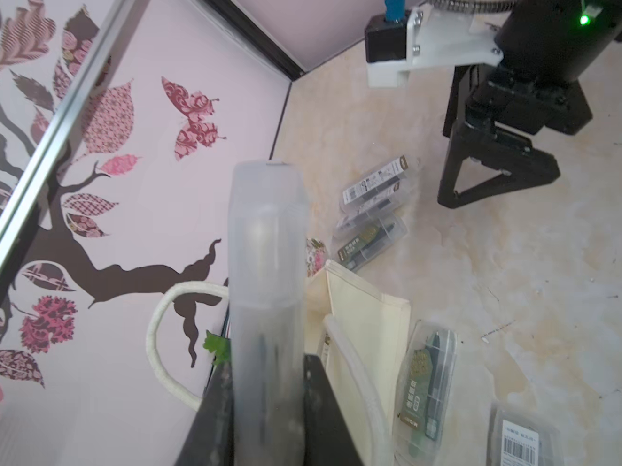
Depth-wise, of point 403,25 and point 499,257, the nearer is point 403,25.
Depth-wise, of point 574,325 and point 219,130, the nearer is point 574,325.
Depth-wise, of point 571,296 and point 526,44, the nearer is point 526,44.
The depth at point 54,405 is 48.2 cm.
Point 219,130 and point 54,405 are 59.7 cm apart.
